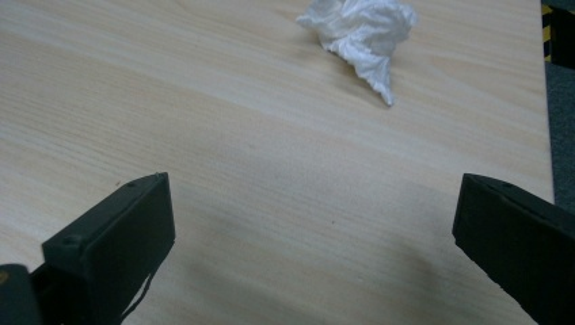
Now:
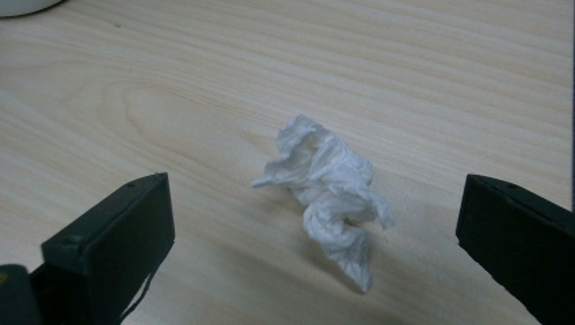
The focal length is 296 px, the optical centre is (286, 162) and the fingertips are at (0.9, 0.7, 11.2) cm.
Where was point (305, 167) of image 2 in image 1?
[338, 12]
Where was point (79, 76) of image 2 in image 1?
out of view
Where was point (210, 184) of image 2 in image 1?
[251, 42]
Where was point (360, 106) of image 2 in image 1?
out of view
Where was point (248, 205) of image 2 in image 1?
[286, 54]
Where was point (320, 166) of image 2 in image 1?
[353, 4]
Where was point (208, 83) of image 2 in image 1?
out of view
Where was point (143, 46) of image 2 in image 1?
out of view
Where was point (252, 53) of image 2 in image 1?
out of view
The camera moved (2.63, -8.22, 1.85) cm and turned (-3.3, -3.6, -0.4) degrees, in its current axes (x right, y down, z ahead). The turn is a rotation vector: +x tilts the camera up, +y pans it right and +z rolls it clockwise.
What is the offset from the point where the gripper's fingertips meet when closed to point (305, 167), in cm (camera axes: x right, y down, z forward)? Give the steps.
In image 1: (338, 12)
Lens distortion: small
Corrected for the turn = (338, 12) rotated by (3.3, 3.6, 0.4) degrees = (361, -12)
Parallax in y = -12 - 167 = -179 px
Pixels from centre = -12 - 162 = -174 px
Depth = (focal length * move down - pixels from centre * move ahead) / parallax = (296 * (-8.22) - (-174) * 1.85) / (-179) = (-2433.12 - (-321.9)) / (-179) = -2111.22 / (-179) = 11.8 cm
Right of the camera = (x - centre x) * depth / focal length = (305 - 286) * 11.8 / 296 = 0.8 cm
Down from the camera = (y - centre y) * depth / focal length = (167 - 162) * 11.8 / 296 = 0.2 cm
Offset = (right, down, depth) - fingertips = (0.8, 0.2, 11.8) - (0.9, 0.7, 11.2) = (-0.1, -0.5, 0.6) cm
Between the fingers? maybe
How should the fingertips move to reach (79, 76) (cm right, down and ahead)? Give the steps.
In image 1: out of view, so can't triangulate
Depth ≈ 16.2 cm
Right of the camera ≈ -11.5 cm
Down from the camera ≈ -4.8 cm
Offset = (right, down, depth) - fingertips = (-11.5, -4.8, 16.2) - (0.9, 0.7, 11.2) = (-12.4, -5.5, 5.0) cm
Between the fingers? no
